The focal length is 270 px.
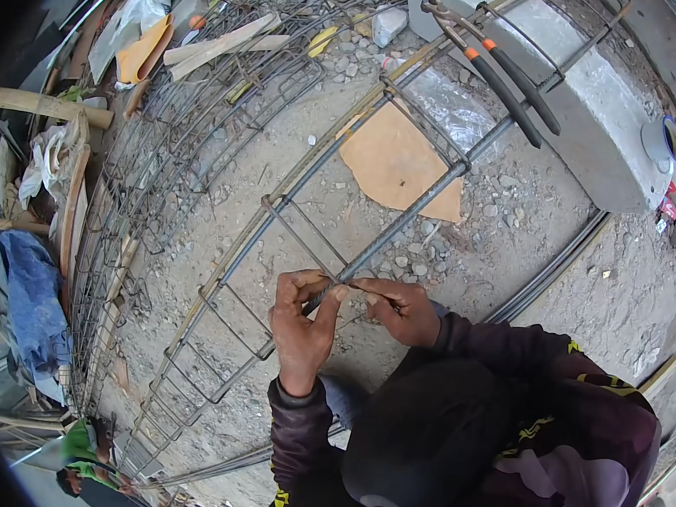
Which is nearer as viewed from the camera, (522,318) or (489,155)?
(489,155)

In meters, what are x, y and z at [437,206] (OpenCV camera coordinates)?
(0.200, -0.095, 0.506)

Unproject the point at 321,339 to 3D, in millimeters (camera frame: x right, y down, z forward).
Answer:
(-18, 90, 271)

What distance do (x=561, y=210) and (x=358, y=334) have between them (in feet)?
1.805

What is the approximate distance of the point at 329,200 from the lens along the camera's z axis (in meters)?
0.556

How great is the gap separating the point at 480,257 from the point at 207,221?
673mm

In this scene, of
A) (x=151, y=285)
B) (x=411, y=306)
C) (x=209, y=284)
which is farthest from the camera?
(x=151, y=285)

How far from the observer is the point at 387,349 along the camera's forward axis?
578mm

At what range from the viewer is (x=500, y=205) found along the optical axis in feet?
1.564

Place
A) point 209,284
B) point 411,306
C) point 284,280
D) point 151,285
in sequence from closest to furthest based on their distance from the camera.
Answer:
point 284,280
point 411,306
point 209,284
point 151,285

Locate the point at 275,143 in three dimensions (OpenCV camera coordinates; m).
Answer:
(-0.147, -0.251, 0.564)

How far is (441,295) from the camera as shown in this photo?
1.757 ft

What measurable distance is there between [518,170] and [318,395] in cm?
55.8

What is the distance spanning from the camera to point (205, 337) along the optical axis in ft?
2.402

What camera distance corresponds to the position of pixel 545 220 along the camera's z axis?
442 mm

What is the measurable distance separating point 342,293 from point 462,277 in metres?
0.342

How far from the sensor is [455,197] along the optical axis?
49.1 cm

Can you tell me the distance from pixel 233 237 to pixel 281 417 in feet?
1.513

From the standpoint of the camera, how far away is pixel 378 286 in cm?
32.8

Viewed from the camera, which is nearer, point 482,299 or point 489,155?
point 489,155

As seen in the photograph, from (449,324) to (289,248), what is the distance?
1.281ft

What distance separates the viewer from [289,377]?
28.0 cm

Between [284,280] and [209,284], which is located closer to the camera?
[284,280]
